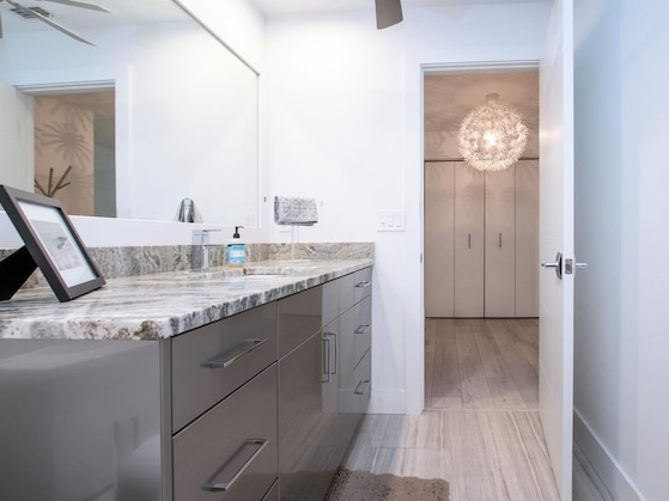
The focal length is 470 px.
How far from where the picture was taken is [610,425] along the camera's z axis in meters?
1.85

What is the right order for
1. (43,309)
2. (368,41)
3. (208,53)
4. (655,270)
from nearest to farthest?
1. (43,309)
2. (655,270)
3. (208,53)
4. (368,41)

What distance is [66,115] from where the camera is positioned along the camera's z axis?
135 centimetres

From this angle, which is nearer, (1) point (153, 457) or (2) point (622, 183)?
(1) point (153, 457)

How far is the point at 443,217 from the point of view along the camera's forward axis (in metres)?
5.92

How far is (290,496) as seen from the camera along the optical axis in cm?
126

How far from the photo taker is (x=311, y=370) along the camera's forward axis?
1.49 metres

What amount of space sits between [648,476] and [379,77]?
2.26 meters

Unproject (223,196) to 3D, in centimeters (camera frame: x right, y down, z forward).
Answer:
(-55, -27, 234)

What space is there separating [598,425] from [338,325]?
1210mm

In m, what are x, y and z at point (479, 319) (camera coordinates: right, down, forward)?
(1.80, 0.86, 5.82)

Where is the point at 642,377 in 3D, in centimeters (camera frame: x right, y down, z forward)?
(103, 42, 156)

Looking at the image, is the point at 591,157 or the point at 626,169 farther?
the point at 591,157

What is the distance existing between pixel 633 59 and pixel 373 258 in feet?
5.11

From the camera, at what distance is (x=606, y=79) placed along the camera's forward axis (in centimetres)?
188

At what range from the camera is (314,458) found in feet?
4.94

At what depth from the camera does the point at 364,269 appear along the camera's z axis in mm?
2441

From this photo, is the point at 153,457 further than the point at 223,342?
No

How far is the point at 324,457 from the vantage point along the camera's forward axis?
5.41 feet

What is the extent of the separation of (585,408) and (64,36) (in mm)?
2504

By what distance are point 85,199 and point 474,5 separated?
2325mm

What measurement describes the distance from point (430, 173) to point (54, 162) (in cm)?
507

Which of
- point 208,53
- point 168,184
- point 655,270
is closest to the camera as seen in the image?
point 655,270
